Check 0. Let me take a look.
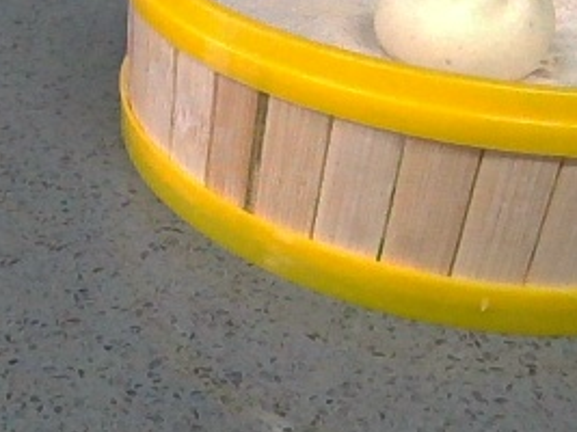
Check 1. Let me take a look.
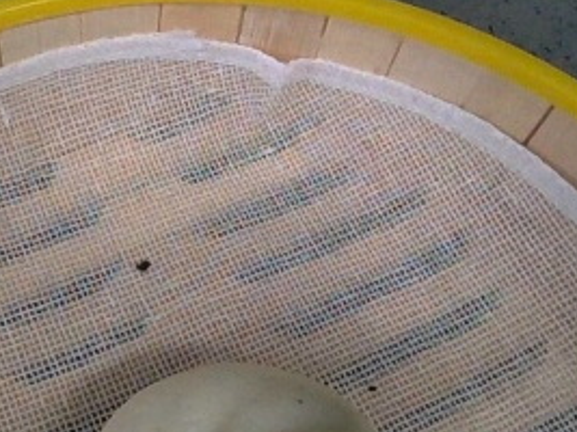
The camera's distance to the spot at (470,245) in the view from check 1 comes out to 0.19 m.
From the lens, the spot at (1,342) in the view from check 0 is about 0.20 m away.
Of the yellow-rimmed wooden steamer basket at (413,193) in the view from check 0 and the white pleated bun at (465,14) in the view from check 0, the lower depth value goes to the yellow-rimmed wooden steamer basket.
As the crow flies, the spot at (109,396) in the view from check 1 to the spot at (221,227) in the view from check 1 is 0.04 m.
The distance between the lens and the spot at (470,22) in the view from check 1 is 0.26 m.
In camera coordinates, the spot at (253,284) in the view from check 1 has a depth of 0.18 m.
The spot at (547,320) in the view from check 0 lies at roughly 0.23 m from the camera.
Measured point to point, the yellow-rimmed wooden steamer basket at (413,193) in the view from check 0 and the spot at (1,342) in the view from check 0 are 0.11 m apart.
